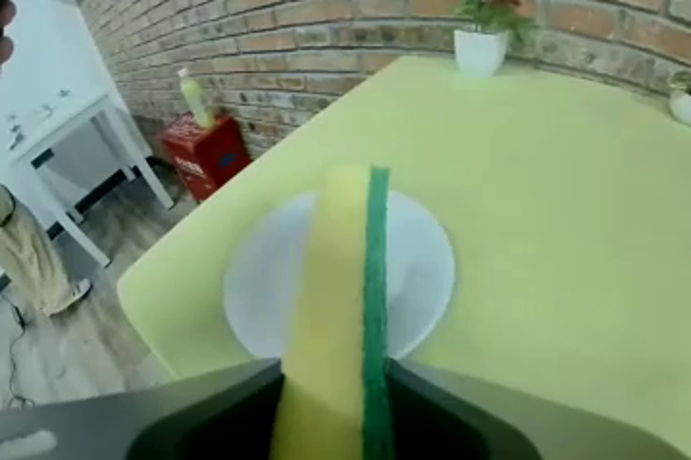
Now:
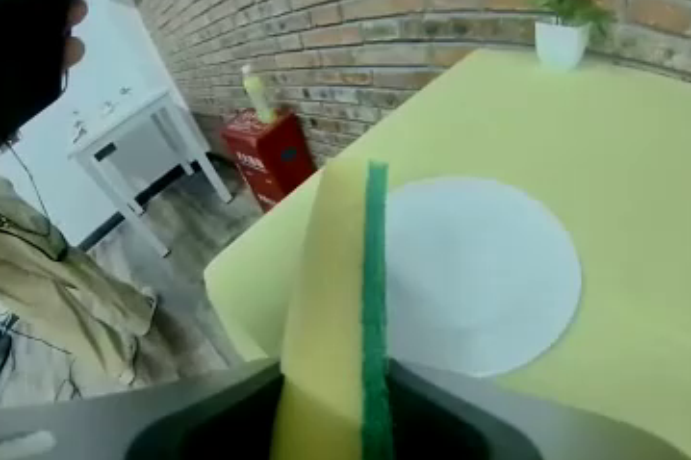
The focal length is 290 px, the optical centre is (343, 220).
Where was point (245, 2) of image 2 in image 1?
[183, 5]
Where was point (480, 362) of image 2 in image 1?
hidden
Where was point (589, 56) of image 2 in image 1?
[509, 62]
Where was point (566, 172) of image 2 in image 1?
[463, 174]
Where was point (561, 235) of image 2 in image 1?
[442, 236]
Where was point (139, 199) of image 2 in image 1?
[79, 207]
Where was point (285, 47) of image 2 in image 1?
[222, 50]
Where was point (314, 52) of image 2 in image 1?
[250, 57]
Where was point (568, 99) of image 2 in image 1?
[479, 103]
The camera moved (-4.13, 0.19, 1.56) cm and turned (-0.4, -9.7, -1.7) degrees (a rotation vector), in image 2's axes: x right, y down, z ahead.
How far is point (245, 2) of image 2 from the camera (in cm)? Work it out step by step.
Same point in image 1: (183, 5)
Lens distortion: too large to triangulate
Depth: about 81.7 cm
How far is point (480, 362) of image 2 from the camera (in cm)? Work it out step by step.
Same point in image 1: hidden, so can't triangulate
Depth: about 12.9 cm
